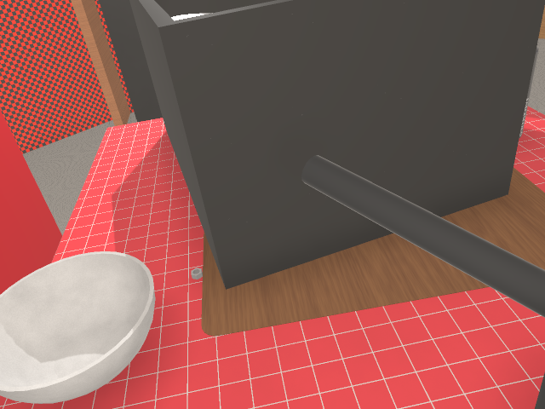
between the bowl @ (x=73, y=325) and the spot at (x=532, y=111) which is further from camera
The spot at (x=532, y=111).
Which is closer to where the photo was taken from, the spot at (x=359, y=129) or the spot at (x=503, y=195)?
The spot at (x=359, y=129).
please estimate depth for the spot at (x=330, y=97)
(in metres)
Roughly 0.330 meters.
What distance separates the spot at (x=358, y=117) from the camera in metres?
Roughly 0.347 meters.
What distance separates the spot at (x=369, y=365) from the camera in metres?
Roughly 0.308 meters.
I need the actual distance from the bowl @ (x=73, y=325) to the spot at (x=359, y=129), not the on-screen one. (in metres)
Roughly 0.285 meters.
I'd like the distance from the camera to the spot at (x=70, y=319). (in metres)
Roughly 0.369 meters.
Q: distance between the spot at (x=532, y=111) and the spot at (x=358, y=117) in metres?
Roughly 0.387 meters.
